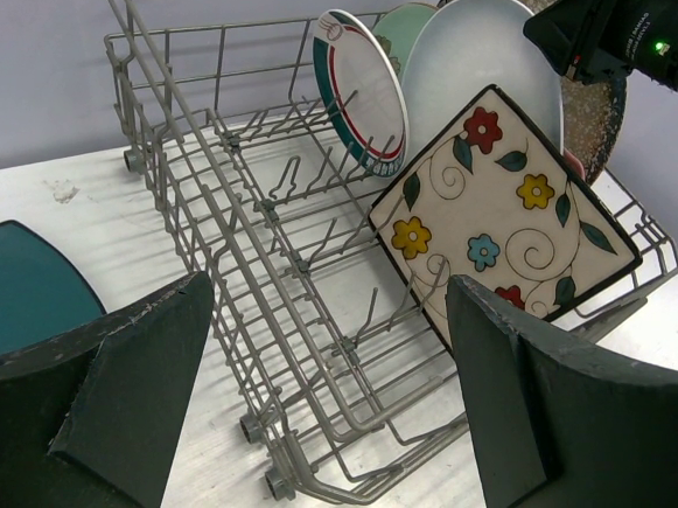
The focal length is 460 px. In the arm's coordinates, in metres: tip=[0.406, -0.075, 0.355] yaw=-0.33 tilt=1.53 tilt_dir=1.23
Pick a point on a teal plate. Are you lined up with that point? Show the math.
Teal plate: at (34, 298)
Going straight down, the gripper lands at: (234, 466)
Gap right in the picture: about -0.208 m
Gap up in the picture: about 0.126 m
Picture right, in the arm's axes = (cos(yaw), sin(yaw)) = (cos(-0.33), sin(-0.33)) = (0.946, -0.324)
Picture up, in the arm's axes = (-sin(yaw), cos(yaw)) = (0.324, 0.946)
Move = gap right * picture right + gap up * picture up = -0.208 * (0.946, -0.324) + 0.126 * (0.324, 0.946) = (-0.156, 0.187) m
Target = tip + move = (0.406, -0.075) + (-0.156, 0.187) = (0.250, 0.112) m
Distance to move = sqrt((-0.156)^2 + 0.187^2) = 0.244 m
Lined up (within 0.02 m)? 0.244 >= 0.02, so no
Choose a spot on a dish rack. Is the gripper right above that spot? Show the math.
Dish rack: at (346, 374)
Going straight down, the gripper lands at: (234, 466)
Gap right in the picture: about 0.094 m
Gap up in the picture: about 0.083 m
Picture right, in the arm's axes = (cos(yaw), sin(yaw)) = (cos(-0.33), sin(-0.33)) = (0.946, -0.324)
Picture up, in the arm's axes = (-sin(yaw), cos(yaw)) = (0.324, 0.946)
Move = gap right * picture right + gap up * picture up = 0.094 * (0.946, -0.324) + 0.083 * (0.324, 0.946) = (0.116, 0.048) m
Target = tip + move = (0.406, -0.075) + (0.116, 0.048) = (0.522, -0.027) m
Distance to move = sqrt(0.116^2 + 0.048^2) = 0.126 m
Lined up (within 0.02 m)? 0.126 >= 0.02, so no
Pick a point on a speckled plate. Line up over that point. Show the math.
Speckled plate: at (592, 108)
Going straight down, the gripper lands at: (234, 466)
Gap right in the picture: about 0.293 m
Gap up in the picture: about 0.307 m
Picture right, in the arm's axes = (cos(yaw), sin(yaw)) = (cos(-0.33), sin(-0.33)) = (0.946, -0.324)
Picture up, in the arm's axes = (-sin(yaw), cos(yaw)) = (0.324, 0.946)
Move = gap right * picture right + gap up * picture up = 0.293 * (0.946, -0.324) + 0.307 * (0.324, 0.946) = (0.377, 0.195) m
Target = tip + move = (0.406, -0.075) + (0.377, 0.195) = (0.783, 0.120) m
Distance to move = sqrt(0.377^2 + 0.195^2) = 0.424 m
Lined up before the move (within 0.02 m)? 0.424 >= 0.02, so no
